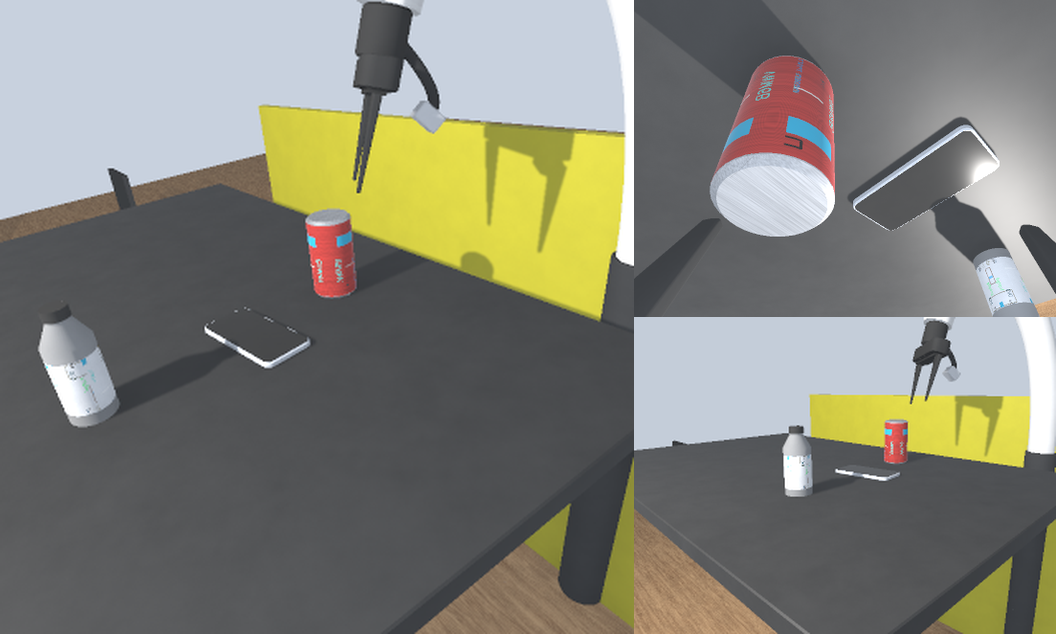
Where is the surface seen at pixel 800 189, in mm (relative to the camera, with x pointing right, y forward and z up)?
(-23, 165, -17)

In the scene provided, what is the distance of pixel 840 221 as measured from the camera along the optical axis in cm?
37.8

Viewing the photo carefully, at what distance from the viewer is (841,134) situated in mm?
294

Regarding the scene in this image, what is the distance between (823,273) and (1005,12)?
39.3 centimetres

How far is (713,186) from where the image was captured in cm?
16.4

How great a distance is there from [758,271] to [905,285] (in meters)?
0.234

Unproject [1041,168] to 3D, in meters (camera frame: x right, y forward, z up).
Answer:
(0.222, 0.331, -0.012)

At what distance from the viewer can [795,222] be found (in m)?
0.183

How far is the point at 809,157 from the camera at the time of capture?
16.3cm

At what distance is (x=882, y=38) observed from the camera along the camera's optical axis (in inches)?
9.35

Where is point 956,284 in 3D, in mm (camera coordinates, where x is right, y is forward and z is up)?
(191, 506, -218)

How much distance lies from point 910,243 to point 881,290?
13.9cm

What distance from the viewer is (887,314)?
1.872 ft

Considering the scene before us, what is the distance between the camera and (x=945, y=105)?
0.905ft

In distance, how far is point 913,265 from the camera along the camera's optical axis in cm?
45.6

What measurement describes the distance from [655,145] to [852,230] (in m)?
0.226

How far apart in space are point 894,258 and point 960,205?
135 millimetres
